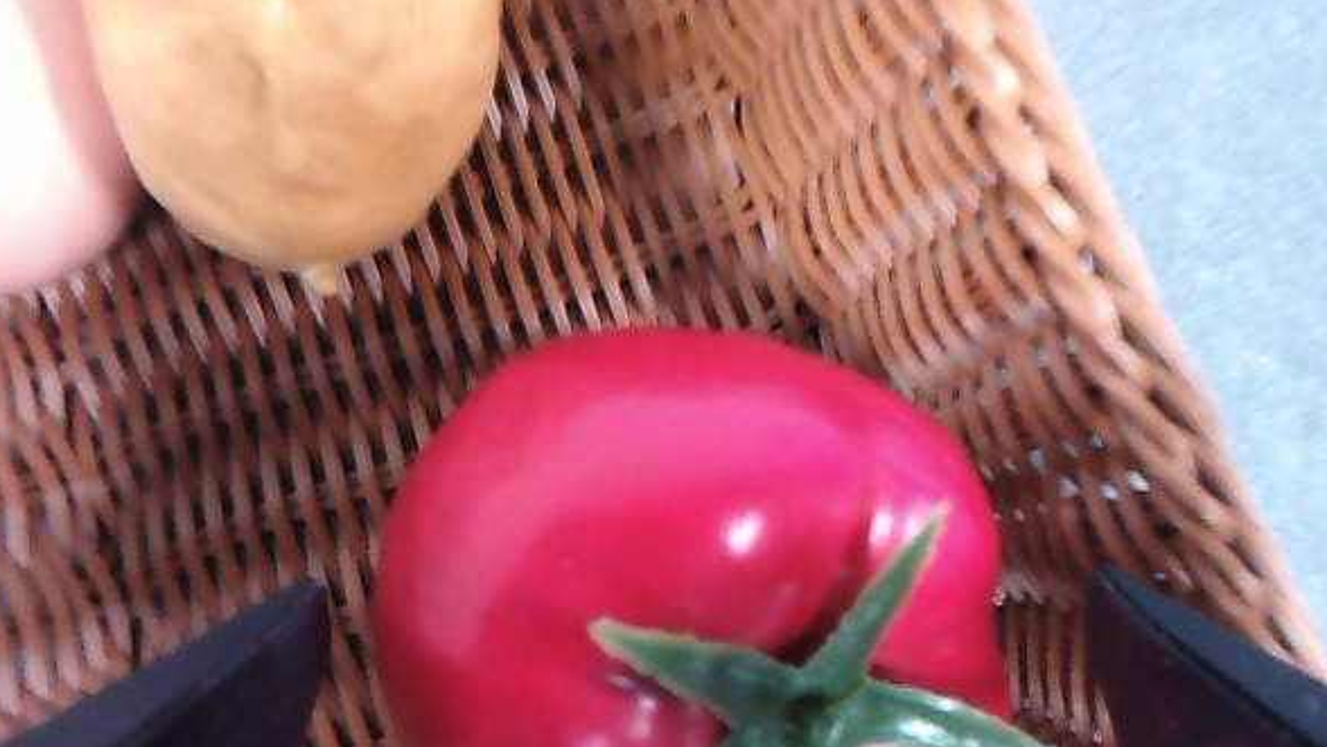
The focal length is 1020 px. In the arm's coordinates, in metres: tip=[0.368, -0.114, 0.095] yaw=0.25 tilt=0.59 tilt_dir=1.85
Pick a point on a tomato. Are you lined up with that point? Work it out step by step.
Tomato: at (691, 484)
Where the gripper would land: (720, 601)
Offset right in the image: about -0.003 m
Offset up in the image: about 0.013 m
Image right, in the arm's axes = (cos(yaw), sin(yaw)) = (cos(0.25), sin(0.25)) = (0.969, 0.247)
Image up, in the arm's axes = (-sin(yaw), cos(yaw)) = (-0.247, 0.969)
Move = offset right * image right + offset up * image up = -0.003 * (0.969, 0.247) + 0.013 * (-0.247, 0.969) = (-0.006, 0.012) m
Target = tip + move = (0.368, -0.114) + (-0.006, 0.012) = (0.362, -0.102) m
Distance to move = sqrt((-0.006)^2 + 0.012^2) = 0.013 m
Lined up (within 0.02 m)? 0.013 < 0.02, so yes
